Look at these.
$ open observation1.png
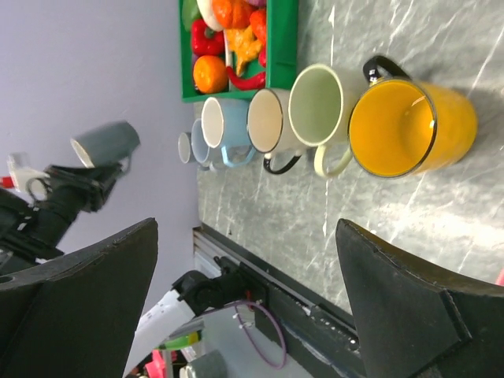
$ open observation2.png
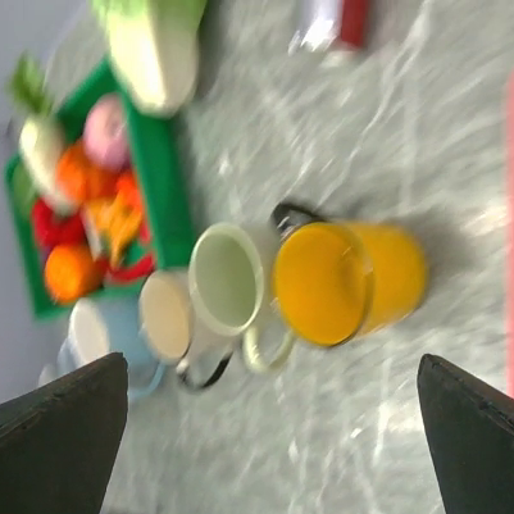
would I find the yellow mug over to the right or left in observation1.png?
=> Right
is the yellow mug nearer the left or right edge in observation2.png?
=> Right
